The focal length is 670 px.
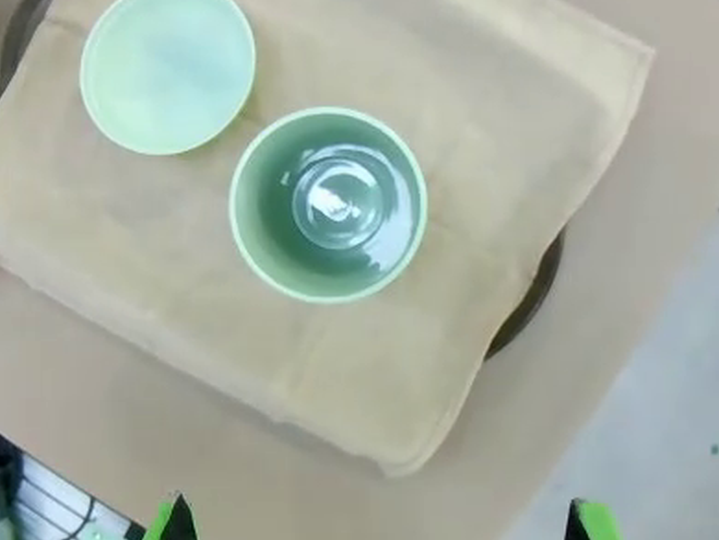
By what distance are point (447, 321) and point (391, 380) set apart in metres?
0.055

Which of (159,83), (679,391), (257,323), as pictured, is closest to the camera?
(159,83)

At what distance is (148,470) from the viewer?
47.8 centimetres

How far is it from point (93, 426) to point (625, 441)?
4.055ft

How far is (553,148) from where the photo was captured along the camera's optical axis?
0.437m

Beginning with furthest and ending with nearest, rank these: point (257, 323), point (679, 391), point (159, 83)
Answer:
point (679, 391), point (257, 323), point (159, 83)

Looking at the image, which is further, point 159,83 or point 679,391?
point 679,391

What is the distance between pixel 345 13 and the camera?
0.430m

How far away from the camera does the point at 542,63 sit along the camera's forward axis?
1.424ft

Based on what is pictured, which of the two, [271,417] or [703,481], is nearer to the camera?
[271,417]

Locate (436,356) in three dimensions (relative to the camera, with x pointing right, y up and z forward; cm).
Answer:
(5.2, -5.8, 44.8)

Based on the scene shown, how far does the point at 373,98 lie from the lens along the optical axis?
0.435m

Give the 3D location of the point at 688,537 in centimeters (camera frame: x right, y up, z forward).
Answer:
(80.8, -64.2, 140.8)

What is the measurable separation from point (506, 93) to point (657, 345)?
3.645ft

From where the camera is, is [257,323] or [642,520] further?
[642,520]

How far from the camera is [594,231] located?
17.90 inches

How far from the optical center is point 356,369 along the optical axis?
449 mm

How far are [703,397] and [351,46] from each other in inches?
51.22

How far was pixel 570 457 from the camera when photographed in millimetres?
1380

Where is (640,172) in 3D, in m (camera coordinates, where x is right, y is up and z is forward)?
(0.201, 0.073, 0.450)

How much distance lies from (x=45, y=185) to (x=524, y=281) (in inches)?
13.22

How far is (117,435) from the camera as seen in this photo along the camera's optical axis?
0.475m

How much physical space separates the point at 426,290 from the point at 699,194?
8.62 inches
